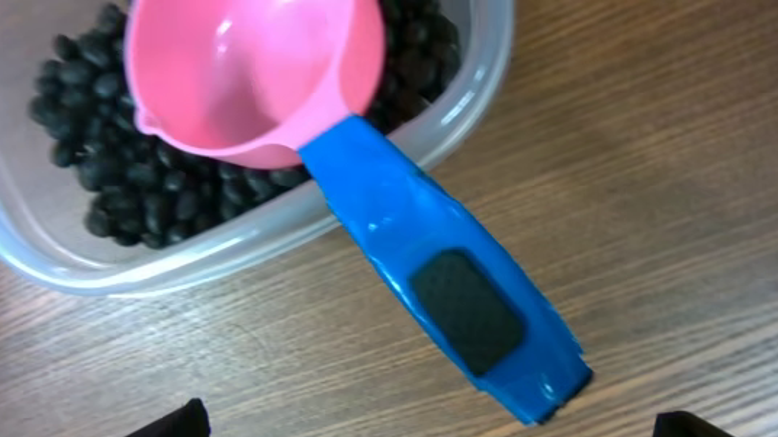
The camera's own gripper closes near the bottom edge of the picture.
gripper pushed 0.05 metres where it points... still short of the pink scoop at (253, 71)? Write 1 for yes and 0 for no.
1
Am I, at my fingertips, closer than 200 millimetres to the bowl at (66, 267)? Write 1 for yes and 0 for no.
1
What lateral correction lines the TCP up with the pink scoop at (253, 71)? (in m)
0.059 metres to the left
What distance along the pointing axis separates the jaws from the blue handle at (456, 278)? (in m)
0.018 metres
